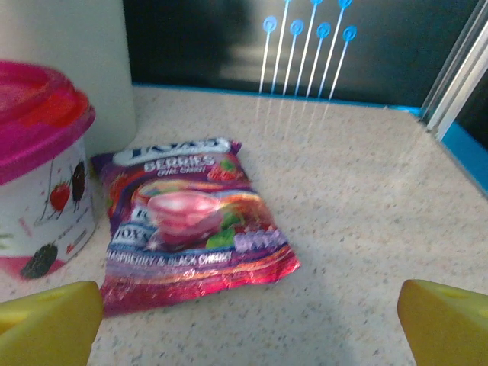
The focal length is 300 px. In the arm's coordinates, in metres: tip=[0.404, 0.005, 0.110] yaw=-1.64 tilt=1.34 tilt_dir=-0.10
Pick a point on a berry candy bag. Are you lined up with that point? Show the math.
Berry candy bag: at (190, 220)
Going straight down, the gripper lands: below the picture
Error right in the picture ≈ -0.031 m
Error up in the picture ≈ 0.091 m
Picture right, in the arm's axes = (cos(yaw), sin(yaw)) = (cos(-1.64), sin(-1.64)) = (-0.069, -0.998)
Picture up, in the arm's axes = (-sin(yaw), cos(yaw)) = (0.998, -0.069)
Move = error right · picture right + error up · picture up = -0.031 · (-0.069, -0.998) + 0.091 · (0.998, -0.069) = (0.093, 0.025) m
Target = tip + move = (0.404, 0.005) + (0.093, 0.025) = (0.497, 0.030) m
Distance to move = √(0.093² + 0.025²) = 0.096 m
Lined up (within 0.02 m)? 0.096 ≥ 0.02, so no
